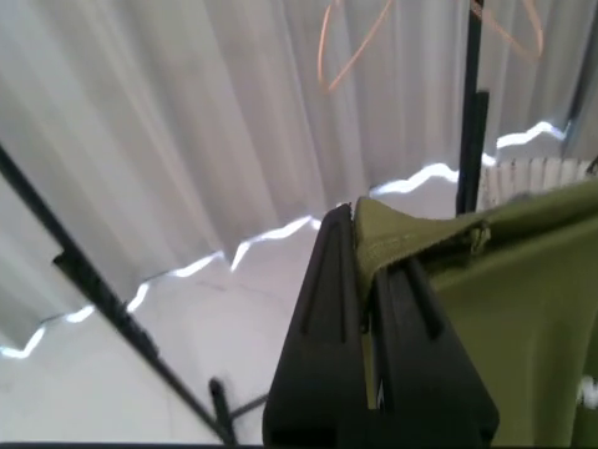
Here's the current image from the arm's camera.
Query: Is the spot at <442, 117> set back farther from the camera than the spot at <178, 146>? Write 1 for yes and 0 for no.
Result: 1
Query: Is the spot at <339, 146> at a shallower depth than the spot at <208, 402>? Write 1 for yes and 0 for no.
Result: 0
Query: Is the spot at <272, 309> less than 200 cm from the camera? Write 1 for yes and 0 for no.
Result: 1
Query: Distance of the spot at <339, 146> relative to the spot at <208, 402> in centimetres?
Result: ~95 cm
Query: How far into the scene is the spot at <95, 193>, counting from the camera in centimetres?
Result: About 133 cm.
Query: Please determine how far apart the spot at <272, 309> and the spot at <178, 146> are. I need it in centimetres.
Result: Close to 62 cm.
